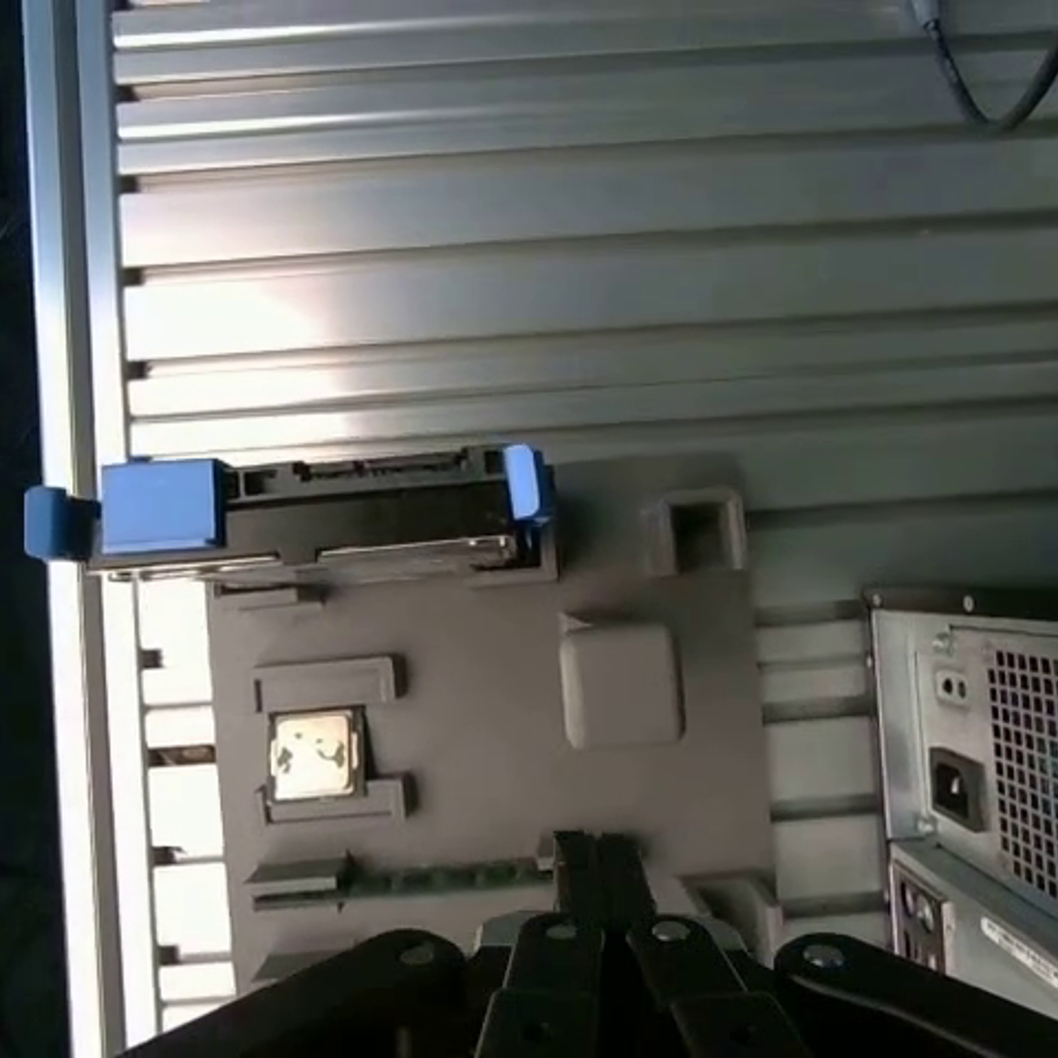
If the image is covered over from the top downward, is the disk hidden before the processor chip at [316, 754]? Format: JSON
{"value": "yes"}
Which is nearer to bumping into the bottom border of the picture: the processor chip at [316, 754] or the disk? Format: JSON
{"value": "the processor chip"}
